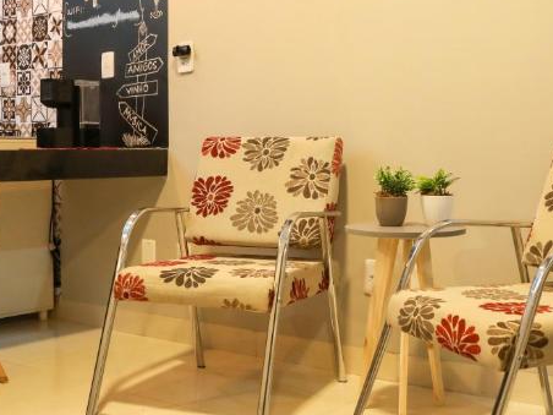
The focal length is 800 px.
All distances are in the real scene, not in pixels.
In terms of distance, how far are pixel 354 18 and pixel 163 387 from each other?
55.1 inches

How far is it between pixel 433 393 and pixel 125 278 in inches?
40.1

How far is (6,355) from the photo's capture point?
3.15 m

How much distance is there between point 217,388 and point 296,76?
3.69ft

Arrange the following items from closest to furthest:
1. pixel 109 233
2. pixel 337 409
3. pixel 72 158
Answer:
pixel 337 409, pixel 72 158, pixel 109 233

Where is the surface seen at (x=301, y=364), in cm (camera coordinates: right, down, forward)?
(10, 56, 293)

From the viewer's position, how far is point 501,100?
243cm

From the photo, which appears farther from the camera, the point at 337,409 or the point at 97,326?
the point at 97,326

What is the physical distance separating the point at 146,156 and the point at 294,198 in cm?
83

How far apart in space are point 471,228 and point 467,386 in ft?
1.64

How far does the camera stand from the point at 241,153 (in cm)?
286

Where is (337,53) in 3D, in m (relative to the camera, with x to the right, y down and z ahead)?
(0.22, -0.55, 2.80)

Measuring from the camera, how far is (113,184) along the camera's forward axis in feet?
11.7

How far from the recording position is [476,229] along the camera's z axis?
2534 mm

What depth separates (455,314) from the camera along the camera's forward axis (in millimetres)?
1703

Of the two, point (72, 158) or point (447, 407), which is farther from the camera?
point (72, 158)

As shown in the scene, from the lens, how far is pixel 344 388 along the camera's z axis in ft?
8.70

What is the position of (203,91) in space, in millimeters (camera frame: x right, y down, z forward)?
(-287, -467, 3203)

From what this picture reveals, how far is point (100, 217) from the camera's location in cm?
364

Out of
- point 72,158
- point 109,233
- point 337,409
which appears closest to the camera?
point 337,409

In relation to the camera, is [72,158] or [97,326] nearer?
[72,158]

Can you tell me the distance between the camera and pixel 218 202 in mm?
2828

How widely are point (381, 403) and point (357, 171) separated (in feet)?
2.57
